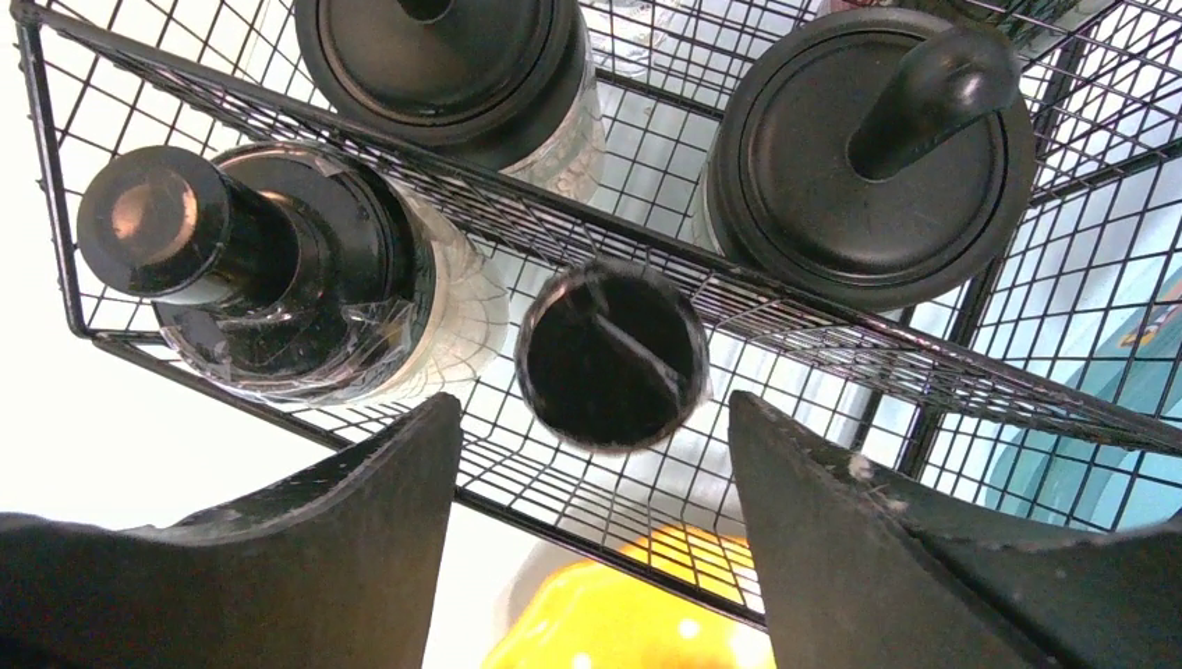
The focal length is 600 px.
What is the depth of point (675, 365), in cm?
12.0
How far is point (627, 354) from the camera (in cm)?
12.1
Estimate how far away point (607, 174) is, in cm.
25.9
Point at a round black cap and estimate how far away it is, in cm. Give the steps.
Pixel: (871, 215)
Edges: (727, 112), (1025, 201)
Size in the image = √((1025 − 727)² + (201 − 112)²) = 311 px
True size ≈ 6.0 cm
Depth = focal length × true size / size in the image = 600 × 6.0 / 311 = 11.6 cm
